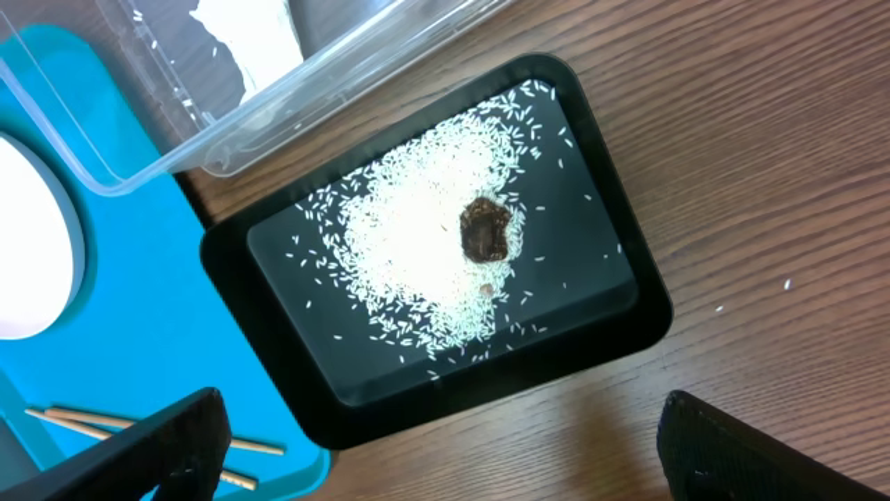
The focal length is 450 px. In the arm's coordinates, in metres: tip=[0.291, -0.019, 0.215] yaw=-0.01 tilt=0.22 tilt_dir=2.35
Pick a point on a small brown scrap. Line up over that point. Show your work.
Small brown scrap: at (484, 228)
Where the gripper would land: (493, 211)
Offset right in the picture ≈ -0.006 m
Offset up in the picture ≈ -0.012 m
Picture right, in the arm's axes = (cos(yaw), sin(yaw)) = (cos(-0.01), sin(-0.01)) = (1.000, -0.010)
Picture up, in the arm's axes = (-sin(yaw), cos(yaw)) = (0.010, 1.000)
Move = offset right × picture right + offset up × picture up = -0.006 × (1.000, -0.010) + (-0.012) × (0.010, 1.000) = (-0.006, -0.012) m
Target = tip + move = (0.291, -0.019) + (-0.006, -0.012) = (0.285, -0.031) m
Distance to move = √((-0.006)² + (-0.012)²) = 0.013 m
Lined up before the move (within 0.02 m)? 0.013 < 0.02, so yes
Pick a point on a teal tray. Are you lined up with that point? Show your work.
Teal tray: at (125, 347)
Where the gripper would land: (493, 211)
Offset right in the picture ≈ -0.320 m
Offset up in the picture ≈ -0.135 m
Picture right, in the arm's axes = (cos(yaw), sin(yaw)) = (cos(-0.01), sin(-0.01)) = (1.000, -0.010)
Picture up, in the arm's axes = (-sin(yaw), cos(yaw)) = (0.010, 1.000)
Move = offset right × picture right + offset up × picture up = -0.320 × (1.000, -0.010) + (-0.135) × (0.010, 1.000) = (-0.321, -0.132) m
Target = tip + move = (0.291, -0.019) + (-0.321, -0.132) = (-0.030, -0.151) m
Distance to move = √((-0.321)² + (-0.132)²) = 0.347 m
Lined up (within 0.02 m)? 0.347 ≥ 0.02, so no
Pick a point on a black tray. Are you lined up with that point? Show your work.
Black tray: at (611, 327)
Where the gripper would land: (493, 211)
Offset right in the picture ≈ 0.084 m
Offset up in the picture ≈ -0.077 m
Picture right, in the arm's axes = (cos(yaw), sin(yaw)) = (cos(-0.01), sin(-0.01)) = (1.000, -0.010)
Picture up, in the arm's axes = (-sin(yaw), cos(yaw)) = (0.010, 1.000)
Move = offset right × picture right + offset up × picture up = 0.084 × (1.000, -0.010) + (-0.077) × (0.010, 1.000) = (0.083, -0.078) m
Target = tip + move = (0.291, -0.019) + (0.083, -0.078) = (0.374, -0.097) m
Distance to move = √(0.083² + (-0.078)²) = 0.114 m
Lined up (within 0.02 m)? 0.114 ≥ 0.02, so no
